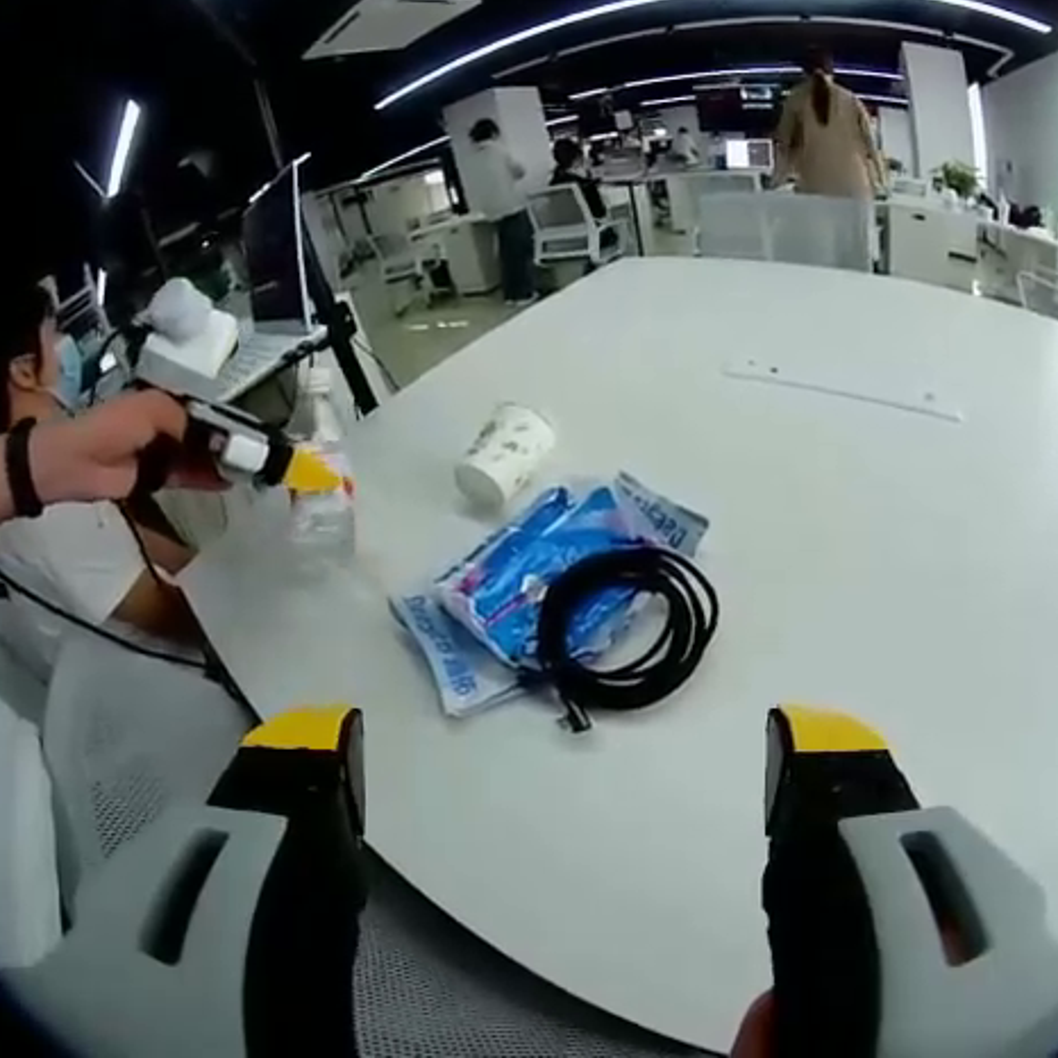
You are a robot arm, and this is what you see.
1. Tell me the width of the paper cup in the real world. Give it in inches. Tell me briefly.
Something like 2.3 inches.
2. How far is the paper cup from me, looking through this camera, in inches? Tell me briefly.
Looks like 16.1 inches.
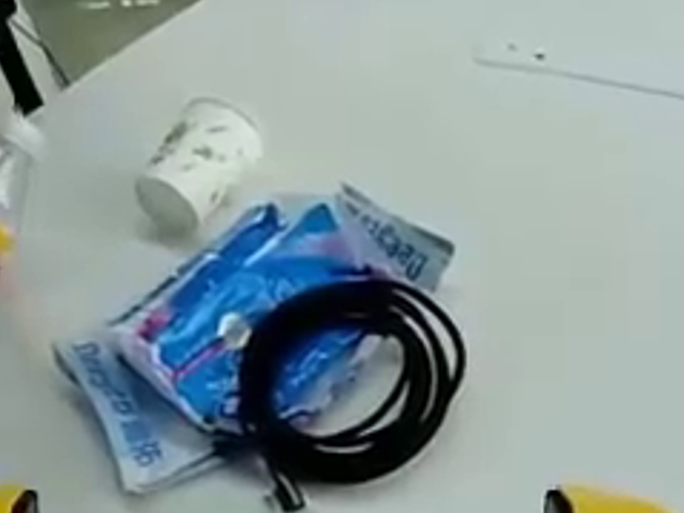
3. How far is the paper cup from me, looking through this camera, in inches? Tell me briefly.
Looks like 16.2 inches.
